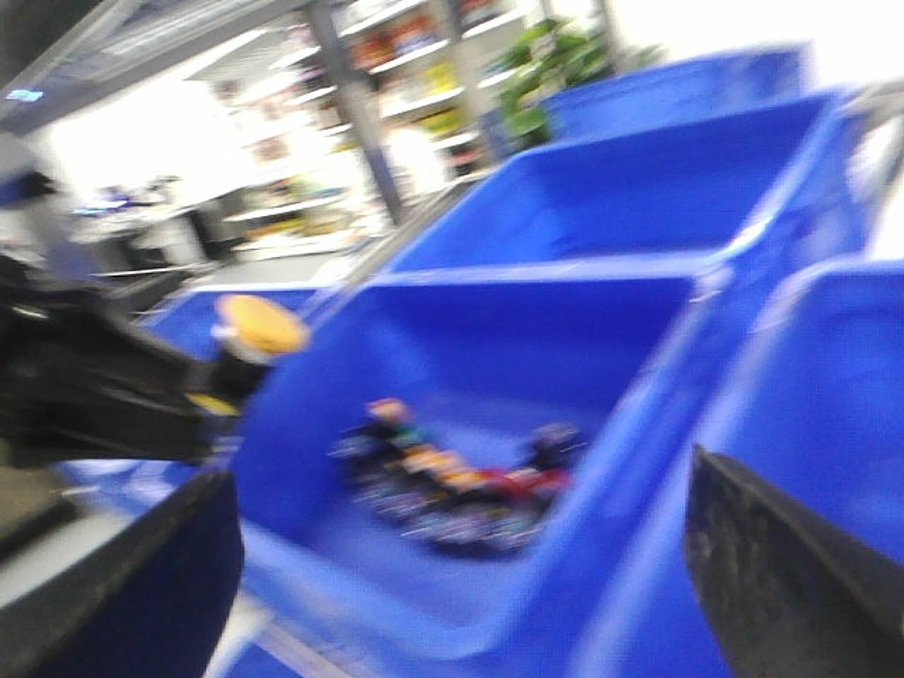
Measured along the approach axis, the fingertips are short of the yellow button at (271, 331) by 19 cm.
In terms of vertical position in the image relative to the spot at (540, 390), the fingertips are further down.
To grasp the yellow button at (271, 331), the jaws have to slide left.
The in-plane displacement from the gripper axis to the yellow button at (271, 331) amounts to 8 cm left and 4 cm down.
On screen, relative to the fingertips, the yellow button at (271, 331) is higher.
